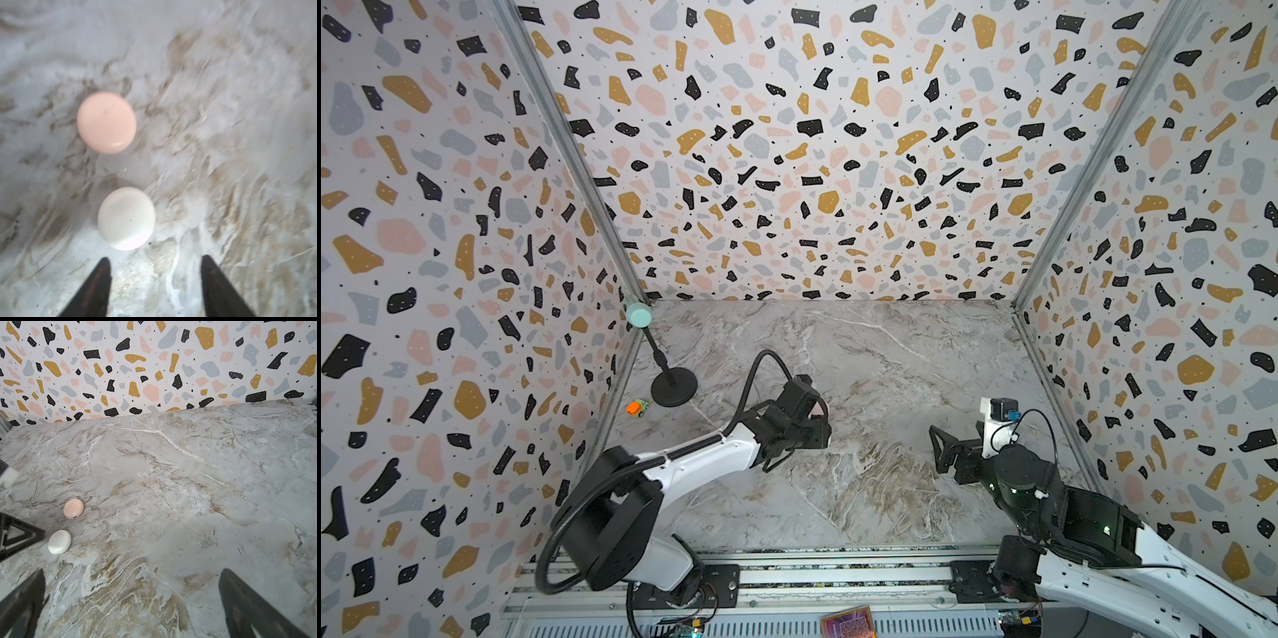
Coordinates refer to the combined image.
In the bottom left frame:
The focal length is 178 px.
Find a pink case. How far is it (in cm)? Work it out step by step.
Position in the image: (73, 507)
Edge pixels: (63, 513), (83, 503)
Apparent size = sqrt((83 - 63)^2 + (513 - 503)^2) = 22 px
True size ≈ 5.3 cm
Depth = focal length * true size / apparent size = 178 * 5.3 / 22 = 42.9 cm
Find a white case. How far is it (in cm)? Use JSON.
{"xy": [60, 542], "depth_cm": 39.2}
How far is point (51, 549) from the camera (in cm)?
38.7
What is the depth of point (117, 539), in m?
0.375
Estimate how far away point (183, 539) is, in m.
0.346
